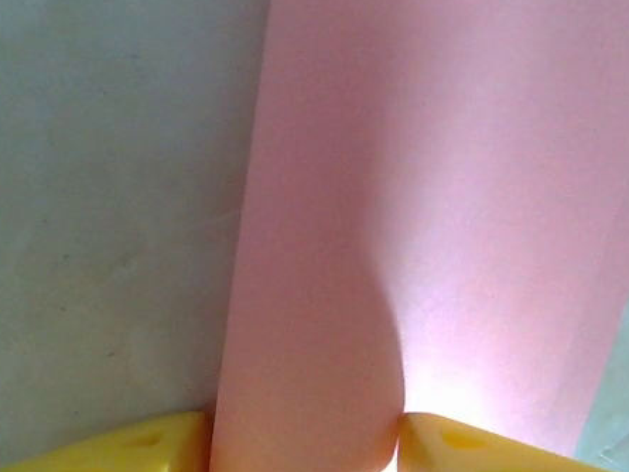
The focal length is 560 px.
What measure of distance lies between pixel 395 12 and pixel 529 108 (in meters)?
0.03

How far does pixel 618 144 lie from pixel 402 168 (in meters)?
0.05

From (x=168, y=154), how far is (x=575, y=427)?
4.67 inches

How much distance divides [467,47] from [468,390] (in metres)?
0.06

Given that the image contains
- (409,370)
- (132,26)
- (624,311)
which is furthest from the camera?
(624,311)

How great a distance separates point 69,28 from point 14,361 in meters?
0.04

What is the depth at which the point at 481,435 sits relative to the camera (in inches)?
3.16

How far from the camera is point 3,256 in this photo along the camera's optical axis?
0.07 m

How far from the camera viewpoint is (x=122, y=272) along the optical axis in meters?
0.08

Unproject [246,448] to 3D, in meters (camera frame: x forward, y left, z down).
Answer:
(0.088, 0.011, 0.034)

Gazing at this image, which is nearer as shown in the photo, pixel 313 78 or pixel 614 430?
pixel 313 78

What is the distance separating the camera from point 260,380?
85 millimetres

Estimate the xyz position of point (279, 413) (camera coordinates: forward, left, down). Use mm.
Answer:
(87, 6, 28)

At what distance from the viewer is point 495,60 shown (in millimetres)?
82

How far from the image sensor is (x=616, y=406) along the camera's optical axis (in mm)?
141

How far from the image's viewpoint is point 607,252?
116 mm

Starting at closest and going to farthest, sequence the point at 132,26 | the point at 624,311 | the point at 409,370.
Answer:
the point at 132,26 < the point at 409,370 < the point at 624,311

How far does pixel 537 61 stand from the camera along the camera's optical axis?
86 millimetres

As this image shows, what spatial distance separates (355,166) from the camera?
79 mm

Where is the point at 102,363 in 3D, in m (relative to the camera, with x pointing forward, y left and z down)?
(0.080, 0.031, 0.019)

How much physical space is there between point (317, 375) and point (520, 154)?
1.90 inches

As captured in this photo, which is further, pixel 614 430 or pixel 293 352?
pixel 614 430

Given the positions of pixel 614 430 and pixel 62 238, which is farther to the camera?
pixel 614 430
